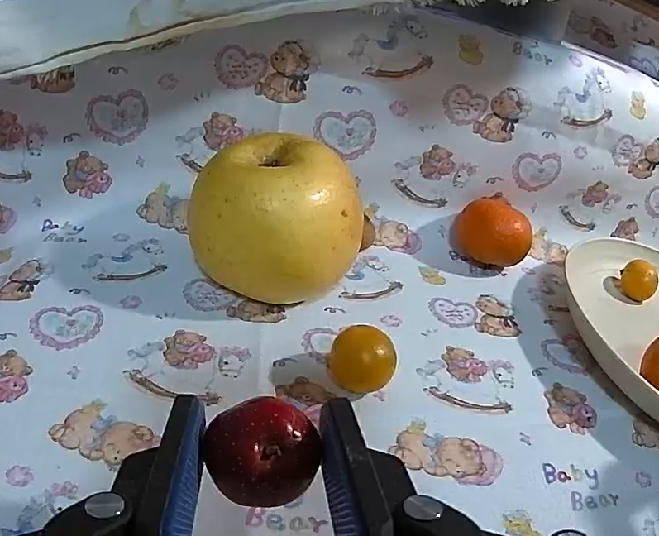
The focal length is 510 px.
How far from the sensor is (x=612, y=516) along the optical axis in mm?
172

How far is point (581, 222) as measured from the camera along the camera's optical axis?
1.148 feet

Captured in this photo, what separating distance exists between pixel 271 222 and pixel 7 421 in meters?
0.14

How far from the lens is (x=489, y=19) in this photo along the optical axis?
0.29 m

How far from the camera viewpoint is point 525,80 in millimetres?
275

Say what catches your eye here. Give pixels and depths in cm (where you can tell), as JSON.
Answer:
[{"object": "dark red fruit", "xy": [264, 449], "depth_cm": 10.7}, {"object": "plate", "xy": [603, 332]}, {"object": "small yellow fruit", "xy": [363, 358], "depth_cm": 20.3}, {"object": "big yellow apple", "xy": [276, 228], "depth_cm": 21.3}]

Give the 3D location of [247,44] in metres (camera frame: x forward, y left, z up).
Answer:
(0.251, 0.041, 0.120)

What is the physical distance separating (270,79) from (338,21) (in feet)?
0.17

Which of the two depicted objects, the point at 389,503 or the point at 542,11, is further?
the point at 542,11

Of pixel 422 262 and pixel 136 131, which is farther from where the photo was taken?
pixel 422 262

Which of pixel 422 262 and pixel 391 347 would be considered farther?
pixel 422 262

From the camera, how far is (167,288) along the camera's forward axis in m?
0.25

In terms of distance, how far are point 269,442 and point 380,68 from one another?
0.22m

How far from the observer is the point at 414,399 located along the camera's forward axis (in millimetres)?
216

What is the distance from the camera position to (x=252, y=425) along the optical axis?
0.11 m

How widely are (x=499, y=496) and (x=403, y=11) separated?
250 millimetres

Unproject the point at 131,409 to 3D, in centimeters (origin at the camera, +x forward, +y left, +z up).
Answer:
(18.4, 7.7, -5.6)

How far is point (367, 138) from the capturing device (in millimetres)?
293
